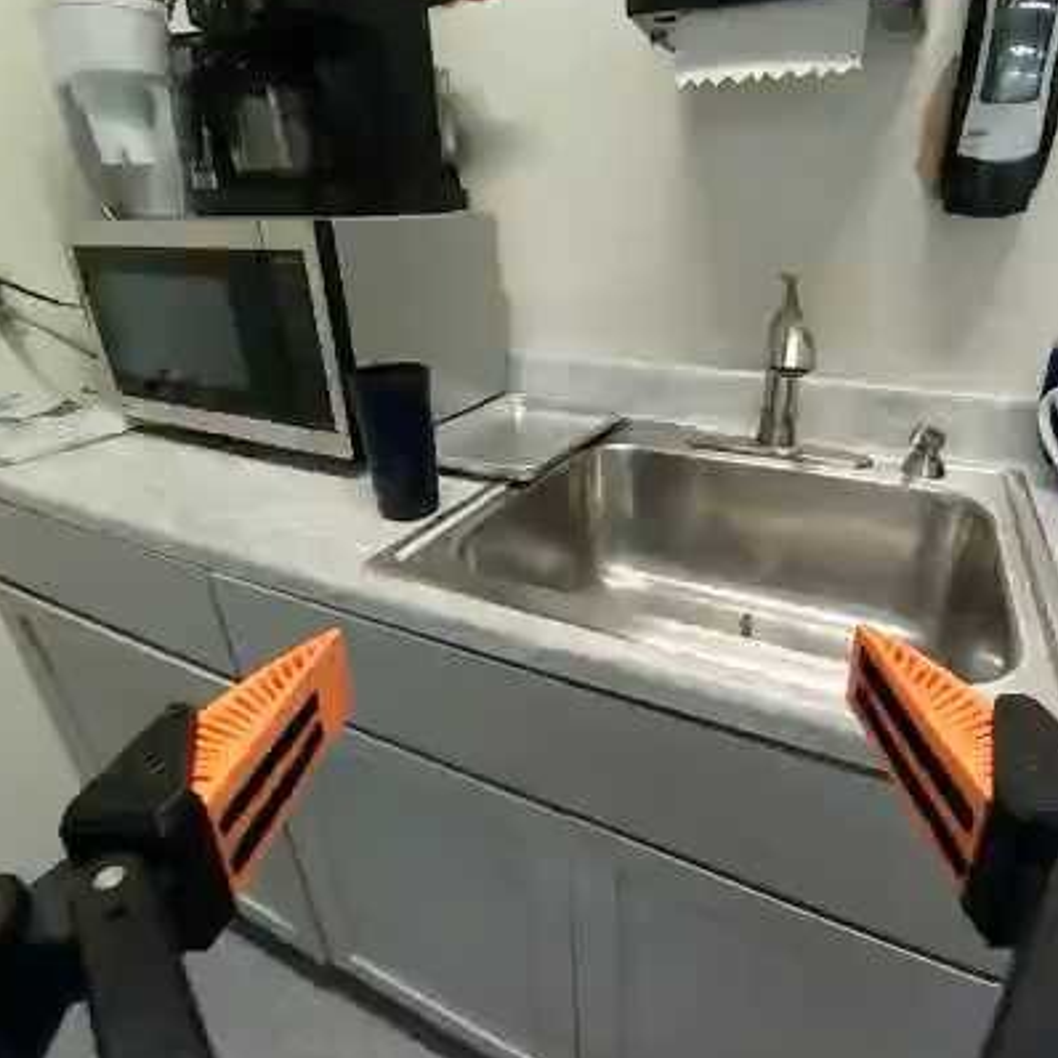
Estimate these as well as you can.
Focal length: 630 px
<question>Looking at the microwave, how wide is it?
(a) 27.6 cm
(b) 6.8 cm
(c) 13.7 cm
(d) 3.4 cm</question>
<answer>(a) 27.6 cm</answer>
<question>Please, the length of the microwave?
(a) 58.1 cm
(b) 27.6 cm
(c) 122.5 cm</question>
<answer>(a) 58.1 cm</answer>
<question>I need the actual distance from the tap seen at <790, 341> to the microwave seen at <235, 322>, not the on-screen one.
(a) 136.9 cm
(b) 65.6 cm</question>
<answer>(b) 65.6 cm</answer>
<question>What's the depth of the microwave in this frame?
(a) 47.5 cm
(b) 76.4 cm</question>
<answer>(b) 76.4 cm</answer>
